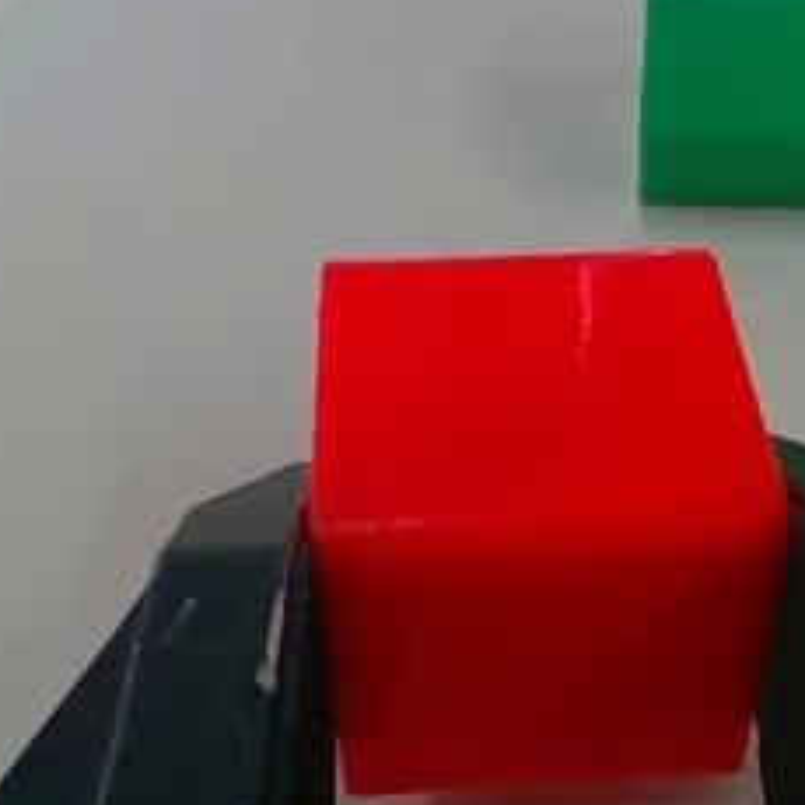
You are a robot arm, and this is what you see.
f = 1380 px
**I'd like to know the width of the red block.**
0.027 meters

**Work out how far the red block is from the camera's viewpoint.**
0.080 meters

